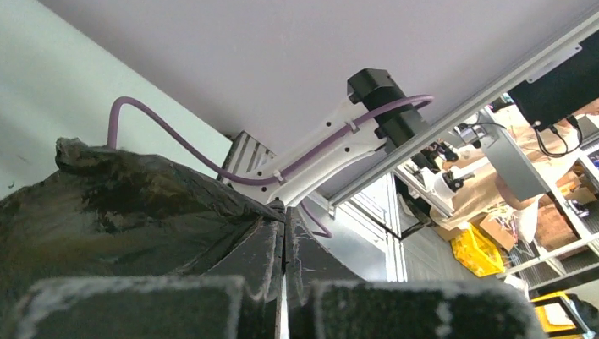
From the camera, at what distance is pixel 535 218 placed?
3.771 m

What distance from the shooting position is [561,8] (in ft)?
2.105

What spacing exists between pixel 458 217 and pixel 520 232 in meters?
2.625

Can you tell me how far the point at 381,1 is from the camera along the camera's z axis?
0.664 metres

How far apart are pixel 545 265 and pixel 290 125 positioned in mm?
4394

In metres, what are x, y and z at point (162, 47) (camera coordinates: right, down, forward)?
(-0.293, -0.261, 0.767)

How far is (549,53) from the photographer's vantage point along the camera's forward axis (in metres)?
0.673

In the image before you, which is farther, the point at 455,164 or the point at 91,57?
the point at 455,164

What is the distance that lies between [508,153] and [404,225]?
1182mm

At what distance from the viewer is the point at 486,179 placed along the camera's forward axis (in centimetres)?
143.0

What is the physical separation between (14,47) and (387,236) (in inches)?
38.43

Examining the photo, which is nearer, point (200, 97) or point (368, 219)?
point (200, 97)

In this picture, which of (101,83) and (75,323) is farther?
(101,83)

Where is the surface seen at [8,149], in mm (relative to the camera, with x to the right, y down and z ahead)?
(-409, -28, 493)

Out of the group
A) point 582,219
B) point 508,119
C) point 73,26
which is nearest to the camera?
point 73,26

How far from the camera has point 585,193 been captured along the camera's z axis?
3.961m

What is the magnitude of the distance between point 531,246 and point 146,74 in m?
4.433

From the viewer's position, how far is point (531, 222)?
12.224ft

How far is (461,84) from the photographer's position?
747 millimetres

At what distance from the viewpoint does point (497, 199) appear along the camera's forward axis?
4.934 feet

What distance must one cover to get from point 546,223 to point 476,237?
110.2 cm

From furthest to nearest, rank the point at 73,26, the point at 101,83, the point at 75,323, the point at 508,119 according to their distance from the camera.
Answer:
the point at 508,119 > the point at 73,26 > the point at 101,83 > the point at 75,323

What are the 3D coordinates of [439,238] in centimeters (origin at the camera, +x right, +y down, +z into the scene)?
(134.8, 67.0, 354.1)
